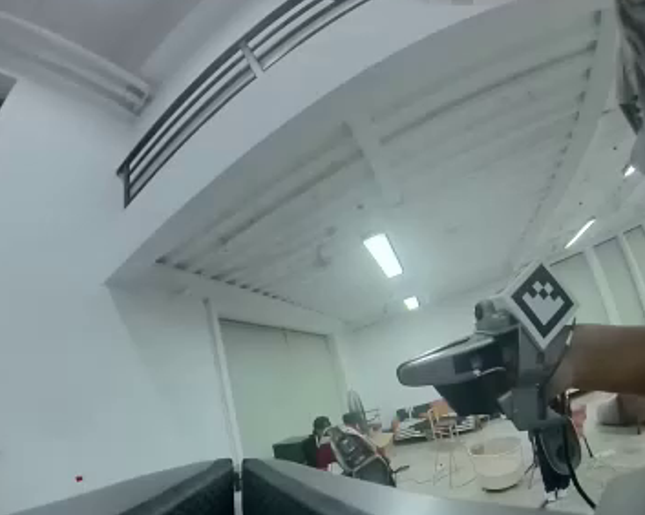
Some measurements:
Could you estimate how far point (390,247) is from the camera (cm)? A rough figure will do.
Approx. 239 cm.
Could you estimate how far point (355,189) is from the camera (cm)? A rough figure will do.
Approx. 216 cm.
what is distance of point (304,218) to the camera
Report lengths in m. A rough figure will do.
Approx. 2.30 m.
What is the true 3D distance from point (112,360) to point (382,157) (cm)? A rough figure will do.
Approx. 224 cm.
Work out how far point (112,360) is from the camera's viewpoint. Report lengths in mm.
Approx. 1386 mm.
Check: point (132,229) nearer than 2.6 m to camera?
Yes.
